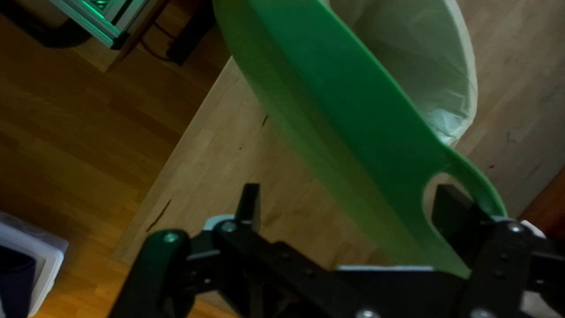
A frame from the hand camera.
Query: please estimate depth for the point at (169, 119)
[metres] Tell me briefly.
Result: The point at (169, 119) appears at a camera distance of 1.45 m.
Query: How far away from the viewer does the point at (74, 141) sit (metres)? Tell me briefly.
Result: The camera sees the point at (74, 141) at a depth of 1.46 m.
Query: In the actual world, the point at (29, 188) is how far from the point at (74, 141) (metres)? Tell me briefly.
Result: distance from the point at (29, 188) to the point at (74, 141) is roughly 0.33 m
